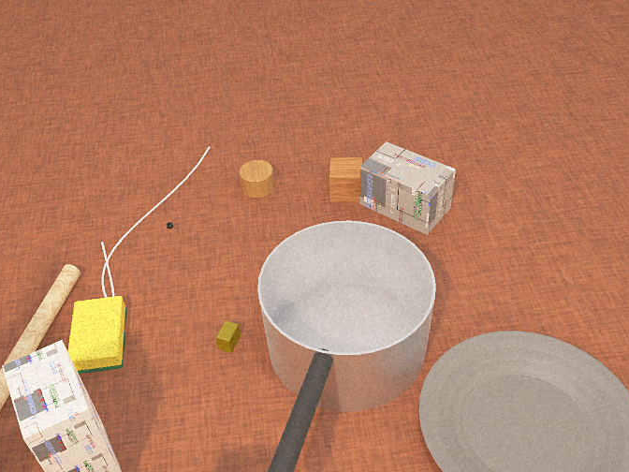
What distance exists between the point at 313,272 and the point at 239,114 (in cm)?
43.0

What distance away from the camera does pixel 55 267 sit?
998 mm

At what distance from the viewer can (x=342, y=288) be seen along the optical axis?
945mm

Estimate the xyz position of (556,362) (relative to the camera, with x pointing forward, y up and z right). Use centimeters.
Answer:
(84.2, -14.8, 28.1)

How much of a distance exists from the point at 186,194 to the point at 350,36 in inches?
20.84

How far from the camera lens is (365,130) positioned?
3.912 feet

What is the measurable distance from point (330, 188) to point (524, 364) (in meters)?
0.375

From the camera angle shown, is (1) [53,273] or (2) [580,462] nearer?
(2) [580,462]

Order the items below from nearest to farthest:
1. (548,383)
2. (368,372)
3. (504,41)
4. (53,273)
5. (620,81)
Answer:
(368,372), (548,383), (53,273), (620,81), (504,41)

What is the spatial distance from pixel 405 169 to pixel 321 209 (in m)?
0.142

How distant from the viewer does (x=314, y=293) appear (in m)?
0.941

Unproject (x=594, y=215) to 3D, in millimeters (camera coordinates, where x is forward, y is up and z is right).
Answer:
(1029, 29, 397)

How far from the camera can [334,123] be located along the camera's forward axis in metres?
1.211

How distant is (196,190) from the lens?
110.3 centimetres

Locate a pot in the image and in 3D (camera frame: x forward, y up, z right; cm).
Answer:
[343,312], at (91.7, -9.8, 3.8)

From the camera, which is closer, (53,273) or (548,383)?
(548,383)

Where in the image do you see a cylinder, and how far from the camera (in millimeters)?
[256, 178], 1065 millimeters

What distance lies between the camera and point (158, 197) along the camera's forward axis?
1.096m

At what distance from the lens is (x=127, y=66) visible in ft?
4.495

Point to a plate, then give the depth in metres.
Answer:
(529, 409), 0.810 metres

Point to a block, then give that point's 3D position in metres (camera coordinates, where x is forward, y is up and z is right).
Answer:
(345,179), at (1.039, 0.083, 0.046)
